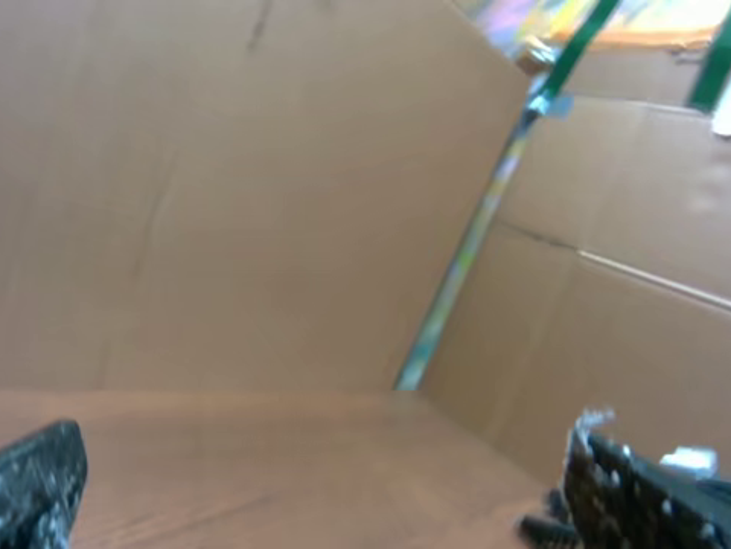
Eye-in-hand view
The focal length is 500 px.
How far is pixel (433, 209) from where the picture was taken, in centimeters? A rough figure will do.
I'd say 103 cm.
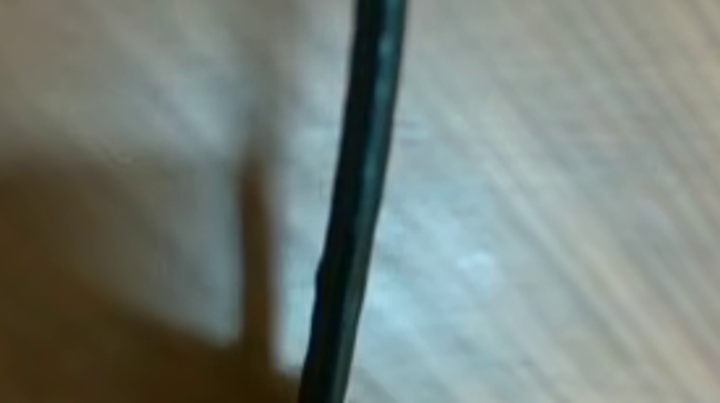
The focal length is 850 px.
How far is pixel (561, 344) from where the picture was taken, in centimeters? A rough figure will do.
I'd say 12 cm.
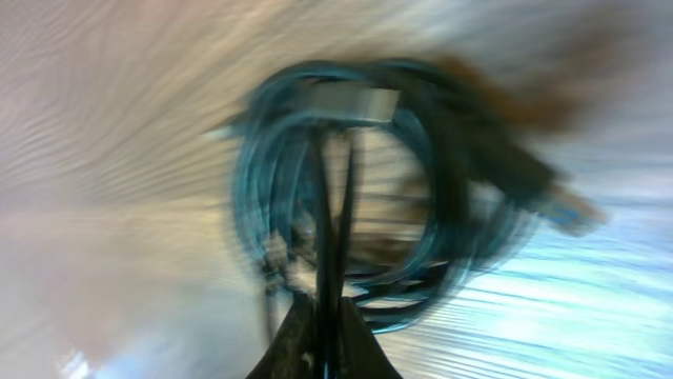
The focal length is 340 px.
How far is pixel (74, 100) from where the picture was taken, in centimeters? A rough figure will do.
I'd say 23 cm.
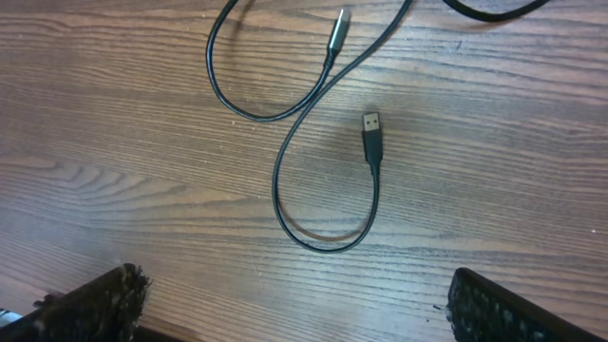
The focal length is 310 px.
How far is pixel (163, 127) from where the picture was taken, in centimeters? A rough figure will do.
I'd say 31 cm.
